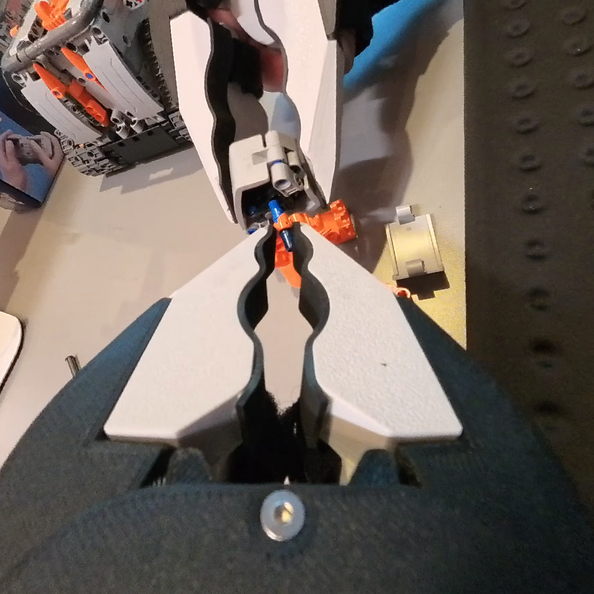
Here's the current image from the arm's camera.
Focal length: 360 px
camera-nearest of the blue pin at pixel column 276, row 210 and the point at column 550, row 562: The point at column 550, row 562
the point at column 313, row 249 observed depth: 11.4 centimetres
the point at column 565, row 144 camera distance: 15.9 centimetres
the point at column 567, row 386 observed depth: 13.5 centimetres
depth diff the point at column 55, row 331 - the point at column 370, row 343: 20.8 centimetres
